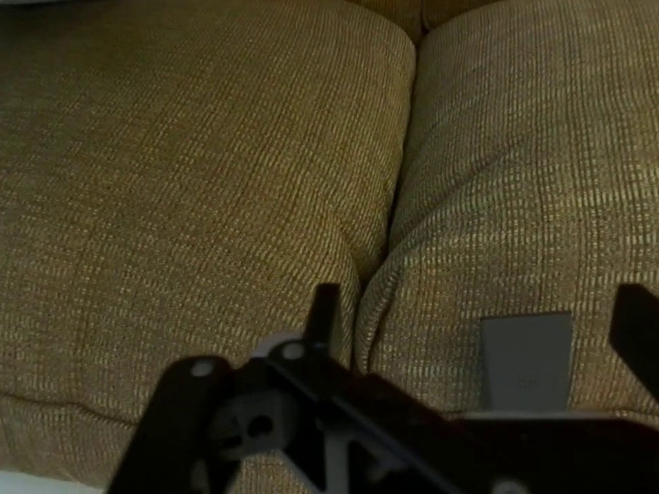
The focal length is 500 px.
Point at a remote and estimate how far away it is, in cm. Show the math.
Location: (528, 361)
Opposite edges: (482, 362), (570, 362)
Apparent size = 570 − 482 = 88 px
Physical size ≈ 4.7 cm
Distance = focal length × physical size / apparent size = 500 × 4.7 / 88 = 26.7 cm
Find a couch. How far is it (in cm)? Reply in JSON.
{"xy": [197, 206], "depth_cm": 31.7}
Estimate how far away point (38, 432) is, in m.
0.307
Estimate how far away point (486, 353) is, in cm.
28.3
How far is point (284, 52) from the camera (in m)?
0.410
